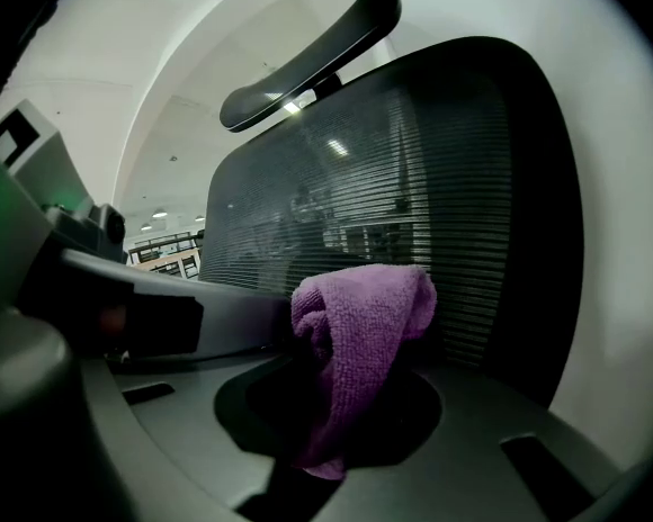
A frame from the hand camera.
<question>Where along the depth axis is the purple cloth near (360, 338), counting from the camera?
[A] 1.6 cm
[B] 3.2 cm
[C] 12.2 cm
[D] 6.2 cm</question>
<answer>D</answer>
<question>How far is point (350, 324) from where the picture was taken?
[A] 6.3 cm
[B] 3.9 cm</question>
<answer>A</answer>
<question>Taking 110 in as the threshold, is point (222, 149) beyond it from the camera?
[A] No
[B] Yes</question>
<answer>B</answer>
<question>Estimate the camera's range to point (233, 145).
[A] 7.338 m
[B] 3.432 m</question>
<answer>B</answer>
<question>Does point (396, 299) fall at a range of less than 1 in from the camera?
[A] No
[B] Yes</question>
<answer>A</answer>
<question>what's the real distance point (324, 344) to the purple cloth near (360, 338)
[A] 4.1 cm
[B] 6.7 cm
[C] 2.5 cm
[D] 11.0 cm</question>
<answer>C</answer>
